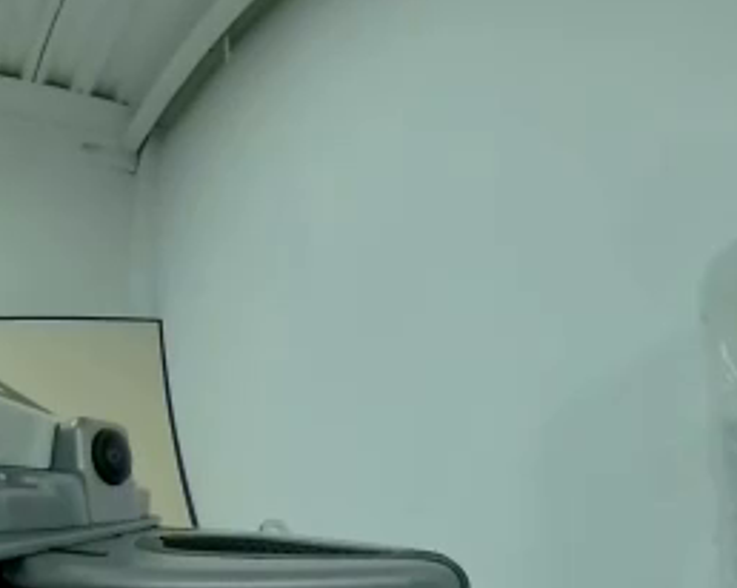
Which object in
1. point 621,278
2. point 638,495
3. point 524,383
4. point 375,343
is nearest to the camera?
point 638,495

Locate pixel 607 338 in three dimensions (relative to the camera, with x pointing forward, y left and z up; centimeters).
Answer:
(55.0, -32.4, -4.8)

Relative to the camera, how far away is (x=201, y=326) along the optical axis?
1555mm

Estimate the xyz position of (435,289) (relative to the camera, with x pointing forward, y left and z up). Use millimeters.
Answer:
(807, -116, 9)

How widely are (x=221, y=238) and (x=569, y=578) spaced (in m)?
1.389

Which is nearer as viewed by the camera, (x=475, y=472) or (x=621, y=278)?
(x=621, y=278)

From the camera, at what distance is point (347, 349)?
37.94 inches

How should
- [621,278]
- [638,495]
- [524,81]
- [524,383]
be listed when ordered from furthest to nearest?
1. [524,81]
2. [524,383]
3. [621,278]
4. [638,495]

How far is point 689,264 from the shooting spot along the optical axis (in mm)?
484

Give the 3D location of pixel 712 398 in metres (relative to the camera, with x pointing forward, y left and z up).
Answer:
(0.290, -0.294, -0.076)

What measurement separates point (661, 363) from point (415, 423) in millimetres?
458

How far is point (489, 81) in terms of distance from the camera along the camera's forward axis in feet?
2.706

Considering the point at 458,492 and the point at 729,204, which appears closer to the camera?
the point at 729,204

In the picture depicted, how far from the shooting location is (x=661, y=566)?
16.01 inches

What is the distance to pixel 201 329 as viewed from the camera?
5.087 feet

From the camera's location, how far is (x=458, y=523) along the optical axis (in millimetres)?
681

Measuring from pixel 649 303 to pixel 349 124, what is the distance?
32.63 inches

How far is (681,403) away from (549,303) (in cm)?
25.4

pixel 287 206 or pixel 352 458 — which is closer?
pixel 352 458

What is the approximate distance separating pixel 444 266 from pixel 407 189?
200 millimetres

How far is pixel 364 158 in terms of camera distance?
1038 mm

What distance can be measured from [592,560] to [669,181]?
22.97 inches

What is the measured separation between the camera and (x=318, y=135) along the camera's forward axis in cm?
120.1
